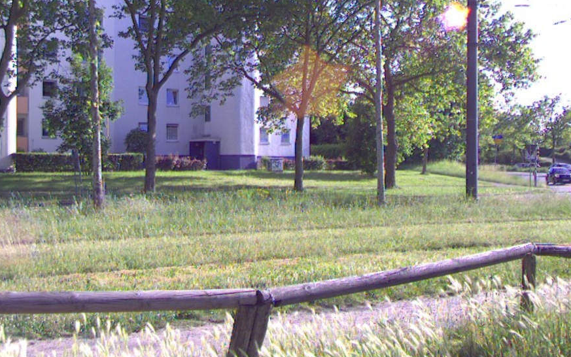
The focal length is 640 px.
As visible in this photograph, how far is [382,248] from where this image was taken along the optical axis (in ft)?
31.7

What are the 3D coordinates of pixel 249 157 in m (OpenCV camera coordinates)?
(-3.03, -1.63, 52.51)

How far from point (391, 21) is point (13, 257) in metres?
34.1

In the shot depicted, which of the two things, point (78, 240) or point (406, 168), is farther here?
point (406, 168)

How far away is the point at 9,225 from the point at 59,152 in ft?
102

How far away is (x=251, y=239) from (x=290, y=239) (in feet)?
2.00

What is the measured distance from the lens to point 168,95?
5404 centimetres

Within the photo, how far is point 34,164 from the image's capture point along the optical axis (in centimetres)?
3915

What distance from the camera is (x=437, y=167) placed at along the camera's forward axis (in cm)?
6205

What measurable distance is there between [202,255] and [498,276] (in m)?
3.66

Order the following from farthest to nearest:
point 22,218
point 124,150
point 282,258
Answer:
1. point 124,150
2. point 22,218
3. point 282,258

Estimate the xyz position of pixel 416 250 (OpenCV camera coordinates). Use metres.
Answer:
(1.83, 0.99, 9.65)

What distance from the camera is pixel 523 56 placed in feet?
112

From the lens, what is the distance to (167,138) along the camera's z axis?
2039 inches

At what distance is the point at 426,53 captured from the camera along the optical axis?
3178cm

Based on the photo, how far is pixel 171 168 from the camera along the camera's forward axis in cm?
4052

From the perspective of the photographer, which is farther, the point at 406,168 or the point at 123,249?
the point at 406,168

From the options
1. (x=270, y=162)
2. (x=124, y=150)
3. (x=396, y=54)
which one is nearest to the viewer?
(x=396, y=54)

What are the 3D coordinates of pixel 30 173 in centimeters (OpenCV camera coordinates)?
(-1310, -21, 3172)

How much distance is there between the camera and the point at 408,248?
9.70 meters

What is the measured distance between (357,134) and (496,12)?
17.5 metres

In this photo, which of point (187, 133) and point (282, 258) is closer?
point (282, 258)

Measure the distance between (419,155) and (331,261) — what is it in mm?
49998
